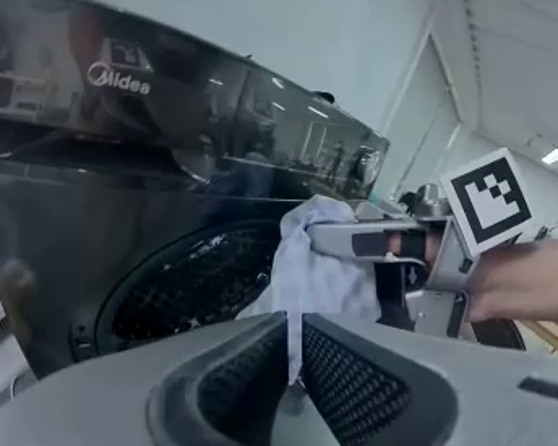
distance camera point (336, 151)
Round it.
around 1 foot
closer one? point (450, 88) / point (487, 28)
point (487, 28)
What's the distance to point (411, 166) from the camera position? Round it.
around 11 feet
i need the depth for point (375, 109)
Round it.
around 5 feet
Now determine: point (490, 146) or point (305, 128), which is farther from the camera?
point (490, 146)
